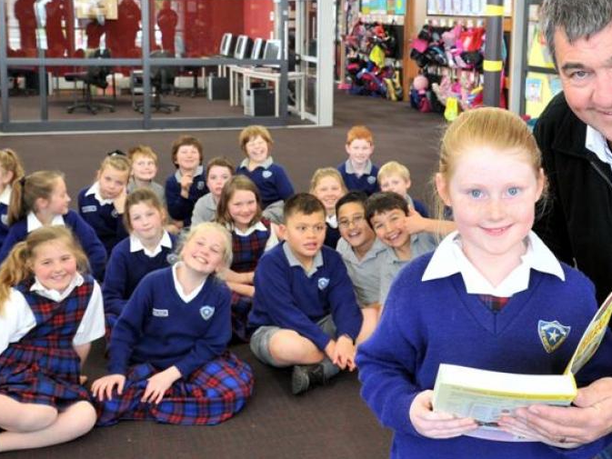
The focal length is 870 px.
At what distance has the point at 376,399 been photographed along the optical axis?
1517 mm

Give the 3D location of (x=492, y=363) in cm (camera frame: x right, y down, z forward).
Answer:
(32, 23, 146)

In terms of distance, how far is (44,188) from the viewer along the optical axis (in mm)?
4427

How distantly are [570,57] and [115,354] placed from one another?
241 centimetres

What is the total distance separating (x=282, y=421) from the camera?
3.31m

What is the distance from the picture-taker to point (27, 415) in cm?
298

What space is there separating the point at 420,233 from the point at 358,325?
22.7 inches

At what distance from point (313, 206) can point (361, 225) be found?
1.48 ft

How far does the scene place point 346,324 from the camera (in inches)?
150

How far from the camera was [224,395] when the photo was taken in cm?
332

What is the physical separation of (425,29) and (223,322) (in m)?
11.6

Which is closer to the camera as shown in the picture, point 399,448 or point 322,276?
point 399,448

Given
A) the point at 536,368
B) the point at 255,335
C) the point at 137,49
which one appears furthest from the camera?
the point at 137,49

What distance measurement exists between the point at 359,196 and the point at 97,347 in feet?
4.77

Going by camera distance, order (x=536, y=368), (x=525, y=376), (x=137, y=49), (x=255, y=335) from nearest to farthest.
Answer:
(x=525, y=376), (x=536, y=368), (x=255, y=335), (x=137, y=49)

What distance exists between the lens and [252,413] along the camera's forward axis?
338 cm

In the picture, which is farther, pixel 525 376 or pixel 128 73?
pixel 128 73

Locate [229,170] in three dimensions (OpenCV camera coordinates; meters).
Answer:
(-0.47, -0.36, 5.33)

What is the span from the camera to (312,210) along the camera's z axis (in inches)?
148

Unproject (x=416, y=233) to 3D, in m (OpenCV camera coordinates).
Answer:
(0.52, 0.02, 4.07)

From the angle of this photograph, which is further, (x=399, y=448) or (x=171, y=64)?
(x=171, y=64)

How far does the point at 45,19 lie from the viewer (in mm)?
11062

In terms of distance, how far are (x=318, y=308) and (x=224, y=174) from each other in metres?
1.63
